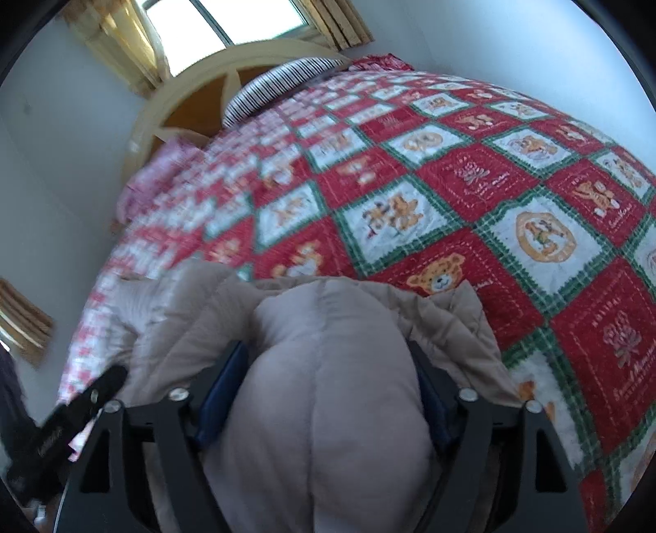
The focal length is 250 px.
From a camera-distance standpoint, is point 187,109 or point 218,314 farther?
point 187,109

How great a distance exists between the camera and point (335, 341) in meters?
0.084

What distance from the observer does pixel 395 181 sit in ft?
0.758

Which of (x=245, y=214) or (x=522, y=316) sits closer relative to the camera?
(x=522, y=316)

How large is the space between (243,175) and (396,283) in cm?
41.0

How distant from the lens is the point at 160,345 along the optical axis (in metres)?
0.098

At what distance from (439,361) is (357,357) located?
0.054 m

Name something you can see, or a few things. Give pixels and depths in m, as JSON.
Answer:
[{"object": "jacket", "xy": [328, 389], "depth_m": 0.070}]

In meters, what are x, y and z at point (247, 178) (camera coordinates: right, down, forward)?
(-0.135, -0.186, 0.427)

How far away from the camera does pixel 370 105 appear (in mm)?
413

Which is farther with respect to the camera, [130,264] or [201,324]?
[130,264]

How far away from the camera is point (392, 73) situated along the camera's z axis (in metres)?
0.587

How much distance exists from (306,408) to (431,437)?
0.041m

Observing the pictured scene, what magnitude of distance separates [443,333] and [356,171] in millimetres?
221

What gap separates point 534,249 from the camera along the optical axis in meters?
0.122

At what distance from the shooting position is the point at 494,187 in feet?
0.540

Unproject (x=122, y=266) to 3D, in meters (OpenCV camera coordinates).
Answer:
(-0.630, -0.042, 0.619)

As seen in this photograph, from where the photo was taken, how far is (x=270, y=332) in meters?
0.105
